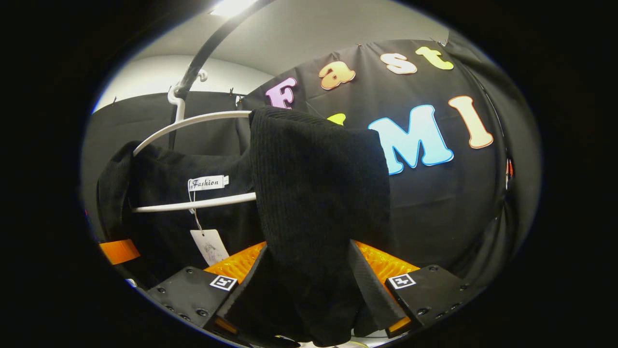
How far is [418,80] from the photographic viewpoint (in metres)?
0.476

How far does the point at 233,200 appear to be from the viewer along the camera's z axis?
123mm

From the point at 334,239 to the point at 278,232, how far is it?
0.048m

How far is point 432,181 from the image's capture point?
478mm

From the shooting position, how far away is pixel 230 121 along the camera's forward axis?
1119mm

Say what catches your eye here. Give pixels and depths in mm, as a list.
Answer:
- sewn label [208, 183]: 133 mm

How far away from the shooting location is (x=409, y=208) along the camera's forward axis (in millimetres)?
523

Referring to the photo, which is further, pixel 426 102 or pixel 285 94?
pixel 285 94

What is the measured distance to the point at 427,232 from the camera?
468 millimetres

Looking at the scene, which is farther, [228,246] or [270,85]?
[270,85]

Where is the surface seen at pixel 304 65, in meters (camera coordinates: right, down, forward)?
(-0.045, -0.942, 0.855)

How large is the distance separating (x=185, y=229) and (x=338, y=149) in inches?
7.77

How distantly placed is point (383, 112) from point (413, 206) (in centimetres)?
49.3

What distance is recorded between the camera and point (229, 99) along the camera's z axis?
45.76 inches

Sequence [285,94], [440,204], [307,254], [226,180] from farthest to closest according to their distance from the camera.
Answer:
[285,94] → [440,204] → [226,180] → [307,254]

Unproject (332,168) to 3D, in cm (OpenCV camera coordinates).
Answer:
(1.7, -0.8, 12.2)

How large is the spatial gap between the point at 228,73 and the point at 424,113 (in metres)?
2.759

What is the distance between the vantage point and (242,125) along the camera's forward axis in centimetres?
110.3
